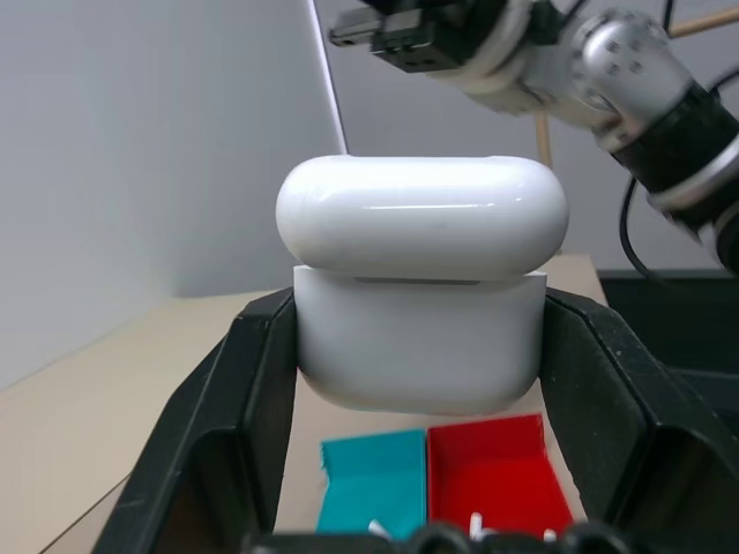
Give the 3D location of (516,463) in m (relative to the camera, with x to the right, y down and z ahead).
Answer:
(0.092, 0.117, 0.283)

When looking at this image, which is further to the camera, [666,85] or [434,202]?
[666,85]

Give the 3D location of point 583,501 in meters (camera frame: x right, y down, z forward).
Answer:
(0.035, 0.036, 0.072)

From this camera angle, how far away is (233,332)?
3.04 inches

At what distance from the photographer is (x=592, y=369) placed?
71mm

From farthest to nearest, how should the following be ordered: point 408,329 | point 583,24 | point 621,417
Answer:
point 583,24 → point 408,329 → point 621,417

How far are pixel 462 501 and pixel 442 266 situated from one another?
0.232 meters

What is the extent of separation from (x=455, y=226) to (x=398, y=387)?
0.114 ft

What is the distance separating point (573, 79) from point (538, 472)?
0.751 feet

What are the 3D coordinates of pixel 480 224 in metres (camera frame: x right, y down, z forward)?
(0.018, -0.008, 0.072)

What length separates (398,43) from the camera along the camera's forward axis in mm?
207

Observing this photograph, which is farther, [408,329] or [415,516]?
[415,516]

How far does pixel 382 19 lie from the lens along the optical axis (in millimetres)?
209

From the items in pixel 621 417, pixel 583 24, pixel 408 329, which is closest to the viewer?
pixel 621 417

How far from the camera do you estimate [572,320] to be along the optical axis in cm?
8.0

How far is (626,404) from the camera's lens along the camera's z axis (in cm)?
6.1

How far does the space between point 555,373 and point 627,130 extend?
0.759 ft

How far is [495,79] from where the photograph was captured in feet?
0.798

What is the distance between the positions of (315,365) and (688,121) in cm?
26.3

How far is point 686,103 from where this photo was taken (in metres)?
0.244

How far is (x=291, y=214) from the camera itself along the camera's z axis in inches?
2.99

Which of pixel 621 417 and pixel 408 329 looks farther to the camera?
pixel 408 329

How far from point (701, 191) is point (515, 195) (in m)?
0.253
